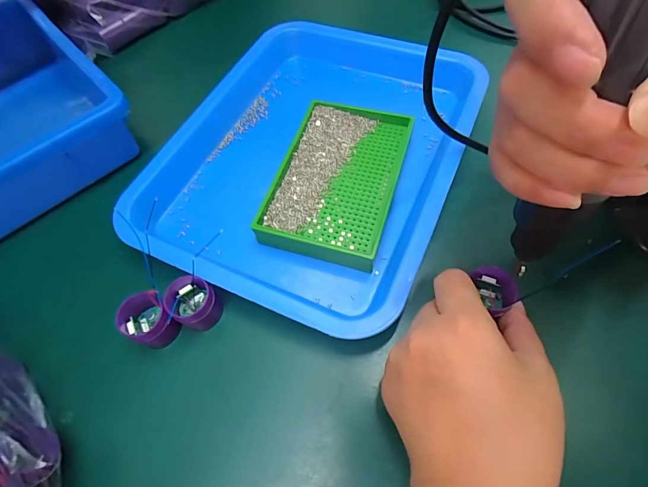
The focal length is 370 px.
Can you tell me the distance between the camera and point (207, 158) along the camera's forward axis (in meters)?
0.324

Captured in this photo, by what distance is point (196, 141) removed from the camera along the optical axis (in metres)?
0.323

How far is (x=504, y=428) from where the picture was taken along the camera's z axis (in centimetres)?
15.1

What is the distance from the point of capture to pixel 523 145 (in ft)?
0.456

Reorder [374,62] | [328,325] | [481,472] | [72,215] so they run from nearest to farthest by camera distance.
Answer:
[481,472] → [328,325] → [72,215] → [374,62]

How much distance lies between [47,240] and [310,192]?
21.5 centimetres

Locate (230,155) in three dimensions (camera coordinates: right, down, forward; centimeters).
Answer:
(-8.4, -7.9, 32.7)

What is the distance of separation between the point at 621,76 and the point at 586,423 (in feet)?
0.618

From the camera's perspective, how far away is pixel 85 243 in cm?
29.5

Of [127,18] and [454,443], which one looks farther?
[127,18]

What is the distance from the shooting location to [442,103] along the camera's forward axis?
1.135 ft

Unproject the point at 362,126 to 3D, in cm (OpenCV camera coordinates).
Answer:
(3.2, -9.9, 31.0)

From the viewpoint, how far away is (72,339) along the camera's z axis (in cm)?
25.6

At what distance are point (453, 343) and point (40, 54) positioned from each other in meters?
0.516

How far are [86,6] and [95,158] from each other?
21.5 centimetres

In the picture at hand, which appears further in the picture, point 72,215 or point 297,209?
point 72,215

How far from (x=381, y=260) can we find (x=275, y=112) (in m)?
0.186

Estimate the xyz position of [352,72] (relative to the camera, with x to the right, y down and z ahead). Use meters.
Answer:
(0.029, -0.174, 0.372)

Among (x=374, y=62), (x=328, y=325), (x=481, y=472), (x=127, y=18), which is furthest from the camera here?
(x=127, y=18)

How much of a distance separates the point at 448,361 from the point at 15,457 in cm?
22.1

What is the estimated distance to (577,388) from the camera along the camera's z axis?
0.713 ft

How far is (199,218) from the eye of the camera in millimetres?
294

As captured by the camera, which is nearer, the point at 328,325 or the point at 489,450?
the point at 489,450
